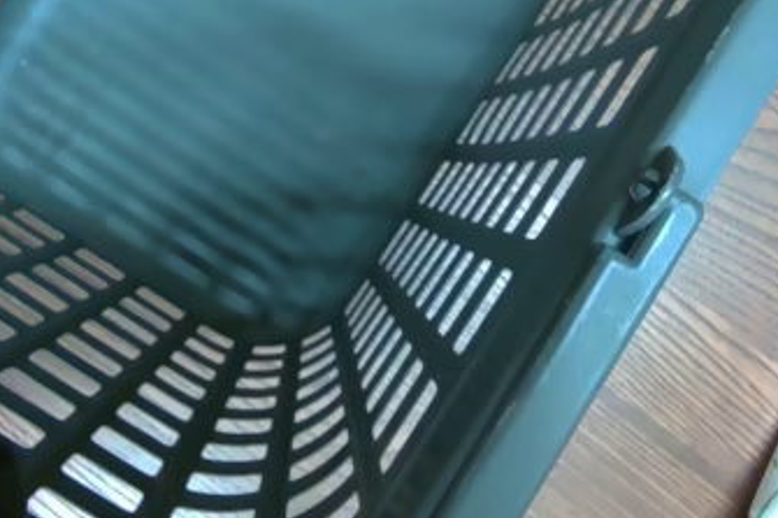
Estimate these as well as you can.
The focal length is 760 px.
Query: Give me the in-plane correction for aiming the gripper at the basket at pixel (591, 261).
Result: Right 3.4 cm and up 0.5 cm
Query: gripper pushed 3 cm where it points... still short of the basket at pixel (591, 261)? Yes or no?
Result: Yes
